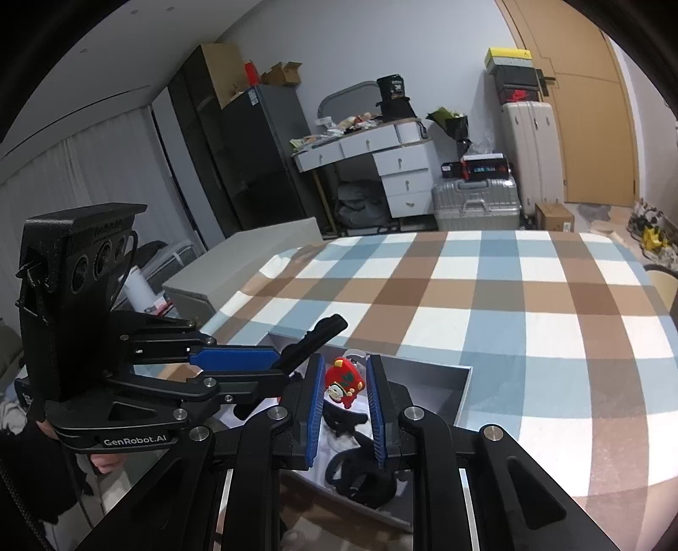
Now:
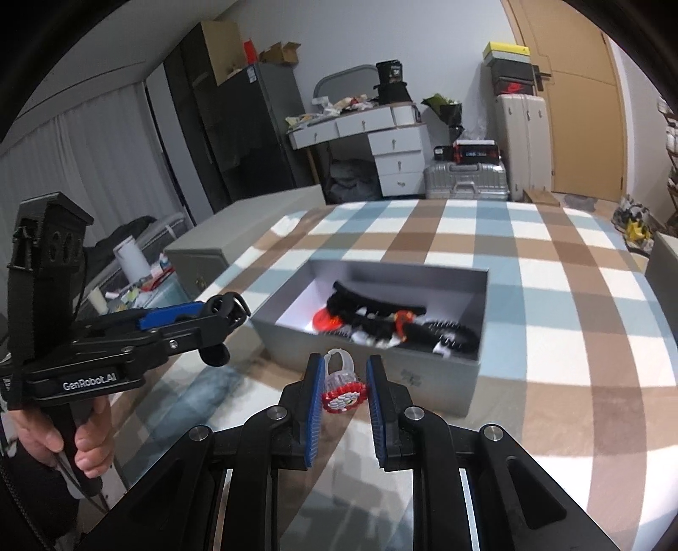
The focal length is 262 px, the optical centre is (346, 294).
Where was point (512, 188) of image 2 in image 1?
[524, 203]
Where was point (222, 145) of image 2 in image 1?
[229, 169]
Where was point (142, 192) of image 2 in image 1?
[153, 216]
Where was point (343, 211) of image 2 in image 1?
[335, 249]
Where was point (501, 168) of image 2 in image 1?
[511, 182]
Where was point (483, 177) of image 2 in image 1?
[493, 193]
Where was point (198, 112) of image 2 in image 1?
[204, 136]
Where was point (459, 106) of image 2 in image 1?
[464, 119]
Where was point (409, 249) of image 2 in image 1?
[398, 303]
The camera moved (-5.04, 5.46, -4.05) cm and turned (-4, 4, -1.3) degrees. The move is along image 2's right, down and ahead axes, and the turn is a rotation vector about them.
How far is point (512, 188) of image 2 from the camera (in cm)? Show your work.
Match in image 1: (524, 203)
Lens distortion: too large to triangulate
Depth by eye ≈ 123.6 cm
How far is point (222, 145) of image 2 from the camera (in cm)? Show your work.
Match in image 1: (229, 169)
Lens distortion: too large to triangulate
Depth by eye ≈ 199.7 cm
